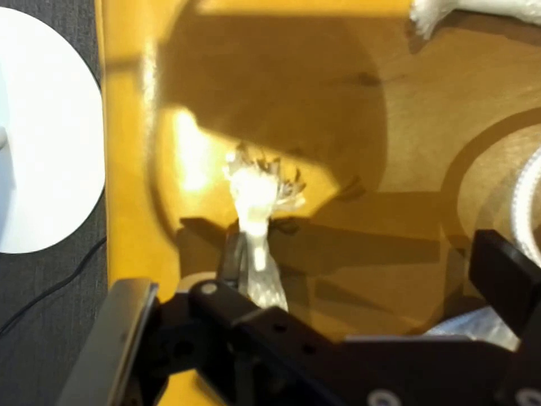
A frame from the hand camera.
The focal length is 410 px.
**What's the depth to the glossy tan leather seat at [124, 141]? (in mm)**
182mm

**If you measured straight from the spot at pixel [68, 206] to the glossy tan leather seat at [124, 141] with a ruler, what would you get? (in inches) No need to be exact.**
39in

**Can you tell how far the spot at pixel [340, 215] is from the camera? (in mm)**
178mm

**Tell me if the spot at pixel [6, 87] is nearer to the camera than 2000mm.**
yep

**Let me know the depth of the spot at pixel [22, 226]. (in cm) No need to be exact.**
110cm

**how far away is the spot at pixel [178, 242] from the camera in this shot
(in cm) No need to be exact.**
19cm

